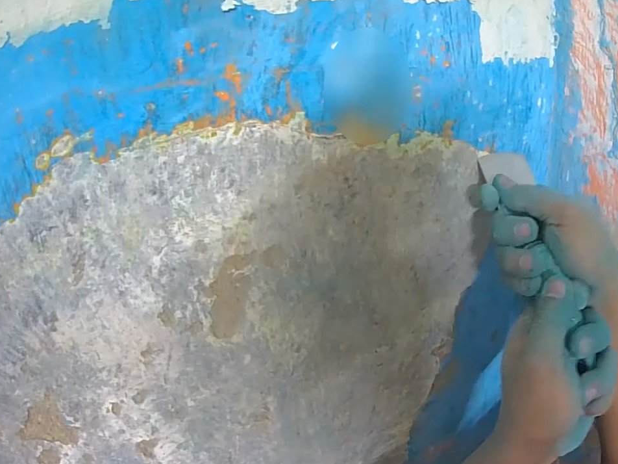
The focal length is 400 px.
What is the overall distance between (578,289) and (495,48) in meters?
0.178

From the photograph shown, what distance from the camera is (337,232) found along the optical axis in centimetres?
23.8

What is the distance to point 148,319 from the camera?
19.7cm

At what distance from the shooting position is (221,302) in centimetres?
21.5

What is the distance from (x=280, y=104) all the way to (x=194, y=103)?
0.144 feet

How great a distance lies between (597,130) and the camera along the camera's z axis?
0.821 feet

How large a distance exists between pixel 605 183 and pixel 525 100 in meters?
0.095

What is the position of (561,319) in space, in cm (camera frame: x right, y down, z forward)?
(14.2, 4.7, 18.9)

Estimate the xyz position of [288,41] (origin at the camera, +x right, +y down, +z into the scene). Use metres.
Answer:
(-0.015, -0.095, 0.185)

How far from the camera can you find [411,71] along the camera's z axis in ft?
0.726

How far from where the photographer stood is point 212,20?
0.166 meters

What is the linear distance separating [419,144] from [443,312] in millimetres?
143

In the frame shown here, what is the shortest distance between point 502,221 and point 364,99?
0.383 ft

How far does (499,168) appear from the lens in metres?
0.268

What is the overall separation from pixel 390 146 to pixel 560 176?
178 millimetres

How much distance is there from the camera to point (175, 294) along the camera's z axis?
0.201 metres

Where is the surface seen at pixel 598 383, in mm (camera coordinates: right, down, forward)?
(165, 85, 175)

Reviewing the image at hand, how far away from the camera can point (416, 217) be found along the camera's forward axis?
26.2 centimetres
